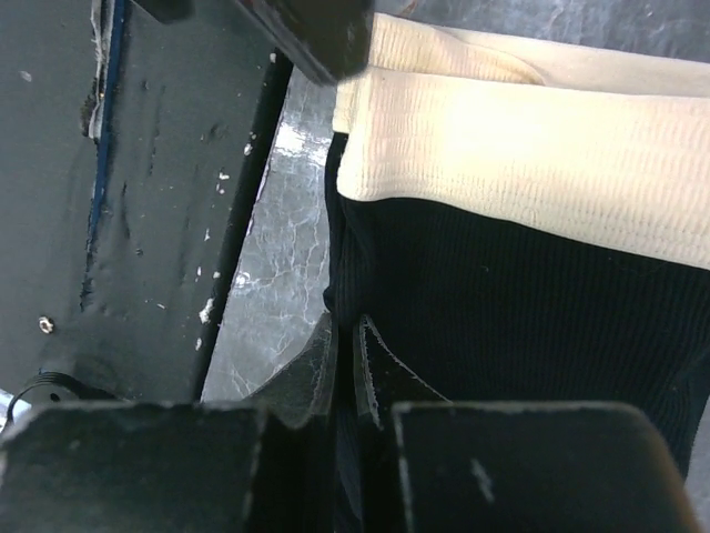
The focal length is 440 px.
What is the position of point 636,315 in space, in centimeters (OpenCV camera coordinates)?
(8.1, 1.4, 12.3)

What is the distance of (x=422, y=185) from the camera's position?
0.13 metres

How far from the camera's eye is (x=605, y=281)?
0.12 metres

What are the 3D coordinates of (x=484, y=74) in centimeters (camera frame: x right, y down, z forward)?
(3.7, -5.5, 12.3)

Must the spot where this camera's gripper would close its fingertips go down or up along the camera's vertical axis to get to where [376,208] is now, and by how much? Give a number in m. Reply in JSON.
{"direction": "up", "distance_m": 0.039}

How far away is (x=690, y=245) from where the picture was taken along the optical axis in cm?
11.1

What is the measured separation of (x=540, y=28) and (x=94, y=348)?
22.3cm

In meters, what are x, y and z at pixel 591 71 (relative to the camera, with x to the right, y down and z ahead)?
(0.064, -0.052, 0.114)

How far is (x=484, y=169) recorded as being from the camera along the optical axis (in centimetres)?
12.5

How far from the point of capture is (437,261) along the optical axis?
0.453 ft

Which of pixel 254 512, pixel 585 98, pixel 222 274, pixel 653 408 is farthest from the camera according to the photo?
pixel 222 274

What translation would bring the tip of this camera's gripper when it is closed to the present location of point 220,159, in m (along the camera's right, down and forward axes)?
(-0.047, -0.061, 0.012)

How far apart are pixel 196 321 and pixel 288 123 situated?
0.09 meters

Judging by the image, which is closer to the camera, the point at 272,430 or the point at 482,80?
the point at 272,430

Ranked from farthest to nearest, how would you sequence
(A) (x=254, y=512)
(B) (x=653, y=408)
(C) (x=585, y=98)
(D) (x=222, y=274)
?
(D) (x=222, y=274) → (B) (x=653, y=408) → (C) (x=585, y=98) → (A) (x=254, y=512)

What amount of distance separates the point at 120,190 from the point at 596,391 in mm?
190

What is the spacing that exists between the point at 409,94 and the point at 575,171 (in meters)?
0.05

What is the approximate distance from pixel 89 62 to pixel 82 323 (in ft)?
0.38

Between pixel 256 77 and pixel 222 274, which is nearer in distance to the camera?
pixel 256 77

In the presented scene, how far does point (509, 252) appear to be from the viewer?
131 mm

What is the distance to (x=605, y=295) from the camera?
0.12 m

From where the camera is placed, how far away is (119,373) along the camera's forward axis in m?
0.21

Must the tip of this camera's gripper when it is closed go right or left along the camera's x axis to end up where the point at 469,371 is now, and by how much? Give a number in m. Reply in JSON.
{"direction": "right", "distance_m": 0.041}

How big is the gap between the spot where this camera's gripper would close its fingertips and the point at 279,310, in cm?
3.9

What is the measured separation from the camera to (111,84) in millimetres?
161

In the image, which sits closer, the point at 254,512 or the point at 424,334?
the point at 254,512

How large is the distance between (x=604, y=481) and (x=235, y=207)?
154 millimetres
